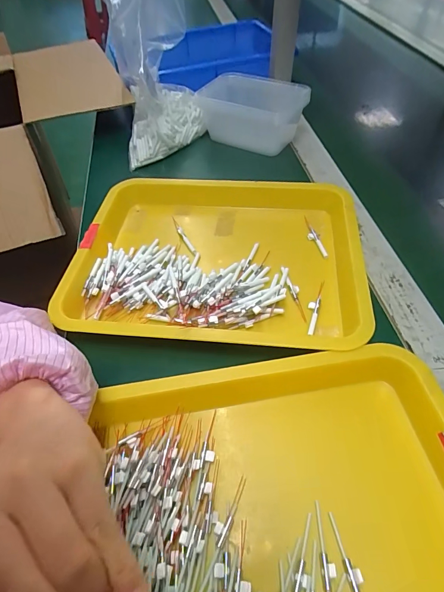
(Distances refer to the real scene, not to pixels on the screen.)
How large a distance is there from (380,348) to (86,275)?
32.7 centimetres

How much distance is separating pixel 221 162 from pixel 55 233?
30.6cm

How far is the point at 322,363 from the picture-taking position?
1.047 feet

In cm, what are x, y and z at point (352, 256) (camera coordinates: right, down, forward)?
(14.3, -4.3, 38.7)

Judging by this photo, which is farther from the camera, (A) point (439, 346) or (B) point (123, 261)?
(B) point (123, 261)

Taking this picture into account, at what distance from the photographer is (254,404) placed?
0.323m

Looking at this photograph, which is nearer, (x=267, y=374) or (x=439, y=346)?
(x=267, y=374)

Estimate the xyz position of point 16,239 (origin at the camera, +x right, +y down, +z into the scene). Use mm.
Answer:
(-333, -92, 574)

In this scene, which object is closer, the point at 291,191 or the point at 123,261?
the point at 123,261

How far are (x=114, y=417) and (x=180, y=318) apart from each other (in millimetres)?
119

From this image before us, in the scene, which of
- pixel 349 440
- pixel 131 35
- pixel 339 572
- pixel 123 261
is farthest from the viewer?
pixel 131 35

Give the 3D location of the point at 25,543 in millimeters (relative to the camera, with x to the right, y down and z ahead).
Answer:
(-76, 96, 137)

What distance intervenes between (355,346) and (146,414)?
200mm

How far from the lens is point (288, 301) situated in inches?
15.48

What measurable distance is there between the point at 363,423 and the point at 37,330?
0.896ft

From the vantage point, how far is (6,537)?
13.6 cm

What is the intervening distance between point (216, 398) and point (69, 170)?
4.941ft

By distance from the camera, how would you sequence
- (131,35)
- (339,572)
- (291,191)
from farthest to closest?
(131,35), (291,191), (339,572)

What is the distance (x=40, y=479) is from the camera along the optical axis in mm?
149

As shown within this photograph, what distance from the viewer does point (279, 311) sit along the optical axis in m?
0.378

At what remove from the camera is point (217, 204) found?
0.513 meters

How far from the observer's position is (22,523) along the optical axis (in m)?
0.139

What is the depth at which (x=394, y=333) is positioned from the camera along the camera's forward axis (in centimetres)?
37.1
